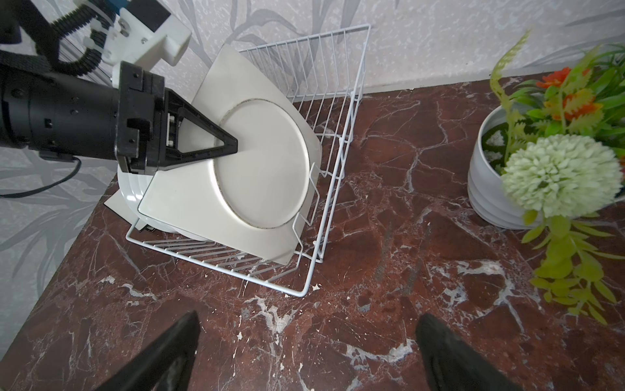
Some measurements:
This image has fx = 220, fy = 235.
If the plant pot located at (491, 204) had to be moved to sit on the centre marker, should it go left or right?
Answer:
left
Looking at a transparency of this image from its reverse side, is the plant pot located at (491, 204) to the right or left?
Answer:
left
